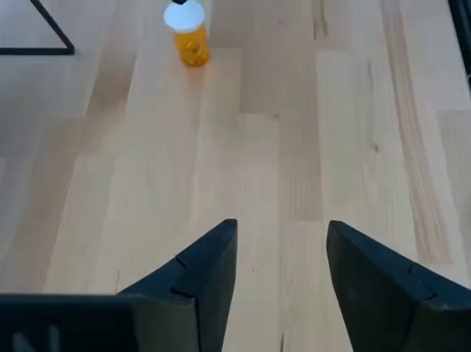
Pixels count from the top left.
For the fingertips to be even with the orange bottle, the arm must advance 29.9 centimetres.
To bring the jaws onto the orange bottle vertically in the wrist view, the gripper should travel 10.7 centimetres up.
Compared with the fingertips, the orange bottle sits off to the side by 8.9 centimetres left.
